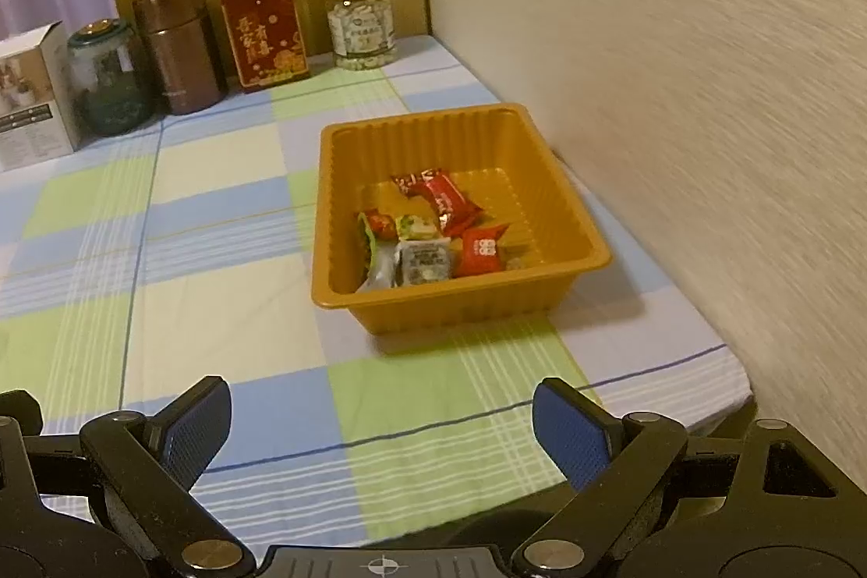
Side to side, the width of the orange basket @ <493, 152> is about 0.218 meters.
